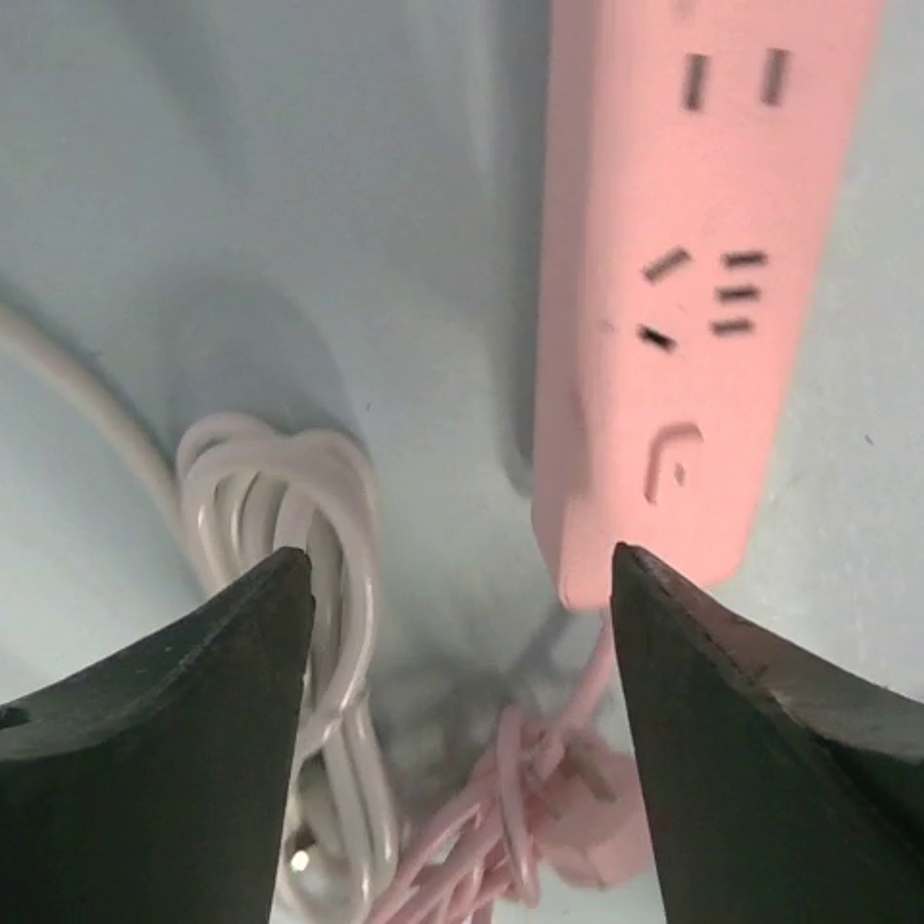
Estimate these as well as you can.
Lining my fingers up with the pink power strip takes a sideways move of 3.7 centimeters right.
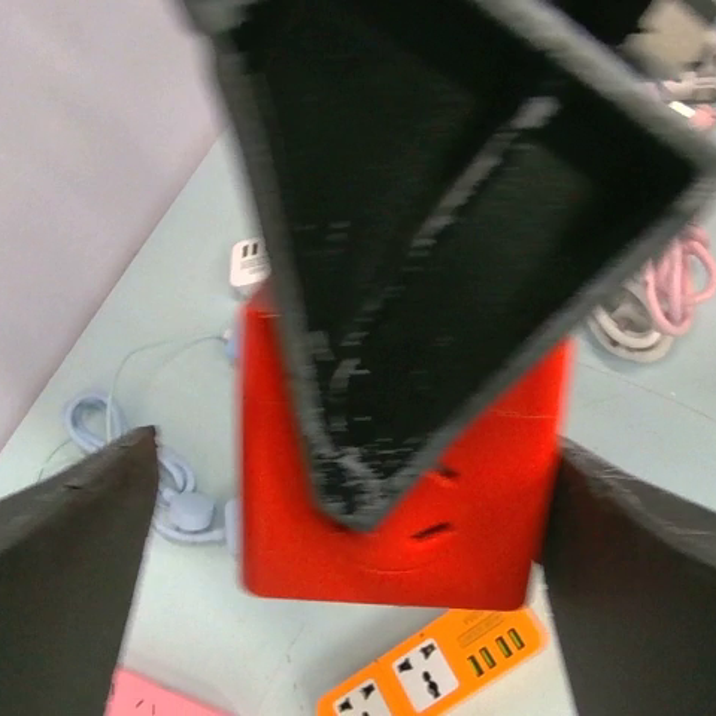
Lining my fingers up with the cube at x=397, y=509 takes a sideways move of 1.1 centimeters right.
